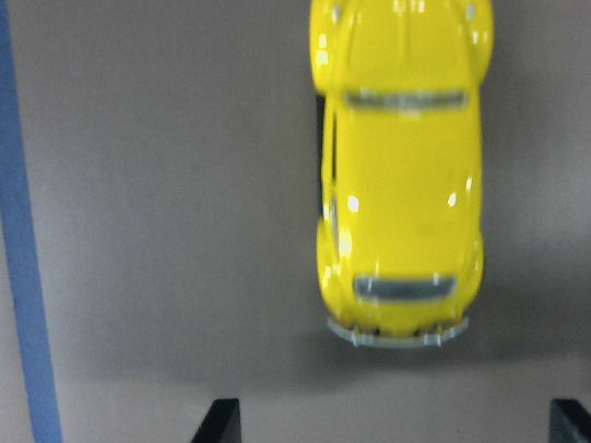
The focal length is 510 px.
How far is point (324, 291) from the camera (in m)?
0.141
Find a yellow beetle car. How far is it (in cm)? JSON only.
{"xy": [400, 164], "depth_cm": 12.5}
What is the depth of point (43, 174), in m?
0.159
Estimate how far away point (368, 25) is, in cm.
11.9
